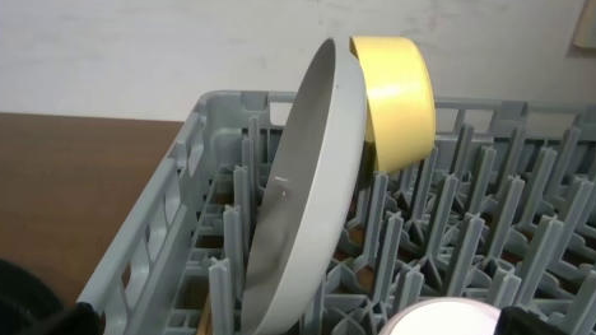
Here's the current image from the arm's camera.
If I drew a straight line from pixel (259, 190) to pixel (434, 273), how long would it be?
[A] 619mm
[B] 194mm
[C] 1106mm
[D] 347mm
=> B
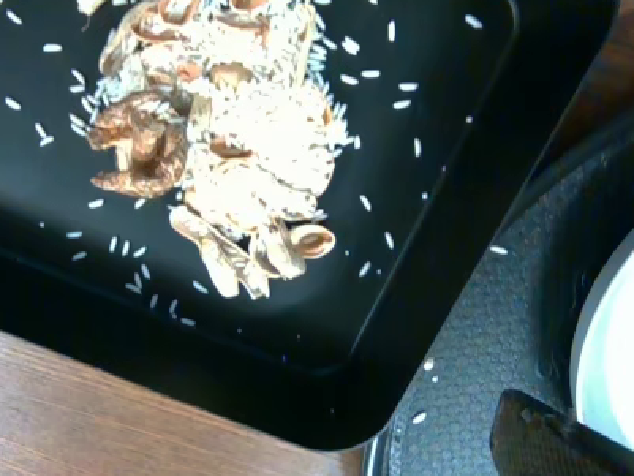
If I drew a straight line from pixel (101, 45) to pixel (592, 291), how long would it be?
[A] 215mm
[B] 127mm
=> A
